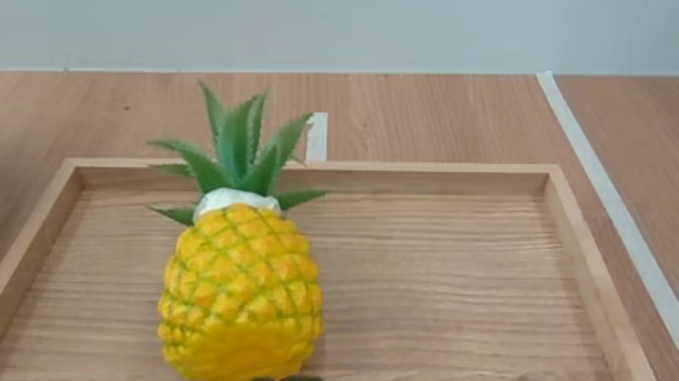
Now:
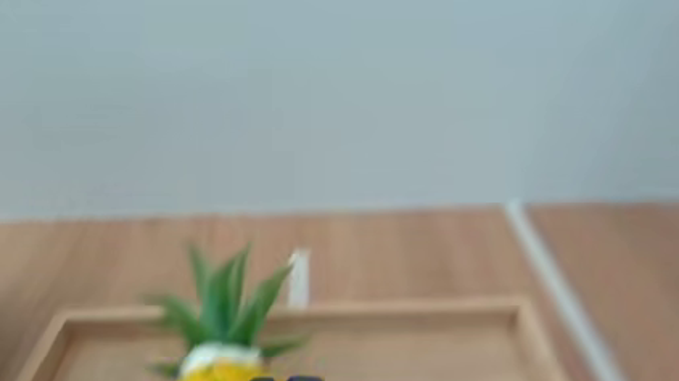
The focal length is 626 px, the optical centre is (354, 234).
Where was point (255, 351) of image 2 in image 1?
[271, 200]
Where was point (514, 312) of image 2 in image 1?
[543, 179]
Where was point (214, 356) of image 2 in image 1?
[229, 201]
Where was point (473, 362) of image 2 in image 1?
[498, 226]
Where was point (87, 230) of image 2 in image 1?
[95, 82]
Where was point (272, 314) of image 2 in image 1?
[290, 168]
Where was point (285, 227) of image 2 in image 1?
[303, 86]
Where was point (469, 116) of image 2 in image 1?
out of view
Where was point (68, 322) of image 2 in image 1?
[78, 170]
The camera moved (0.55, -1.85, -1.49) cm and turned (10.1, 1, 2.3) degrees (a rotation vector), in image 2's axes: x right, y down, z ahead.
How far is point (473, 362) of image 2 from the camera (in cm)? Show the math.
Same point in image 1: (498, 226)
Lens distortion: small
With the camera's turn undone = (498, 226) rotated by (-10.1, -1, -2.3) degrees = (490, 331)
Shift in y = 331 - 362 = -31 px
Pixels from centre = 331 - 234 = 97 px
Depth = (focal length · move down - pixels from centre · move ahead) / shift = (626 · (-1.85) - 97 · (-1.49)) / (-31) = (-1158.1 - (-144.53)) / (-31) = -1013.57 / (-31) = 32.7 cm
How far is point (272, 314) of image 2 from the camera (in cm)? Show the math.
Same point in image 1: (290, 168)
Lens distortion: small
With the camera's turn undone = (290, 168) rotated by (-10.1, -1, -2.3) degrees = (279, 281)
Shift in y = 281 - 314 = -33 px
Pixels from centre = 281 - 234 = 47 px
Depth = (focal length · move down - pixels from centre · move ahead) / shift = (626 · (-1.85) - 47 · (-1.49)) / (-33) = (-1158.1 - (-70.03)) / (-33) = -1088.07 / (-33) = 33.0 cm
